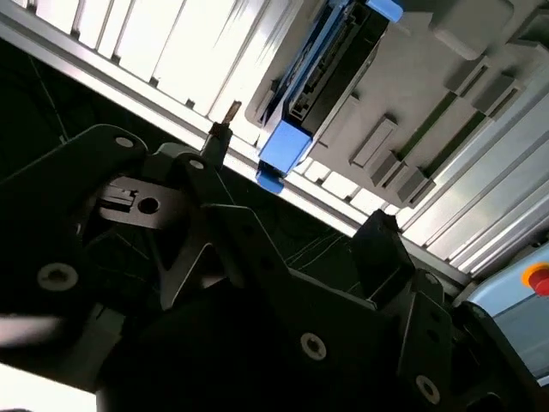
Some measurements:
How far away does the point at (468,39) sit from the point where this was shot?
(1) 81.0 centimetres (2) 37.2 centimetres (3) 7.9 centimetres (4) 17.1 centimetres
(4)
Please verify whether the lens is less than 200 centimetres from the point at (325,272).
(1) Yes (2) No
(1)
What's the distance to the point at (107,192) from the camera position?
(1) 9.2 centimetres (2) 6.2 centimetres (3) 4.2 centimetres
(1)
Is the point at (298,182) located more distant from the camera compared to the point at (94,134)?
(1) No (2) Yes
(2)
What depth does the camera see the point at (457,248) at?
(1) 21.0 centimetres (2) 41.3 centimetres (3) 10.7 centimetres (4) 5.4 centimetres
(2)
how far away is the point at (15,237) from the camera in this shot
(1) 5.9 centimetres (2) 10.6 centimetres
(1)
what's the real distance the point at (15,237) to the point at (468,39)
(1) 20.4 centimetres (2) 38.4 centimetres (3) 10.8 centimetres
(1)
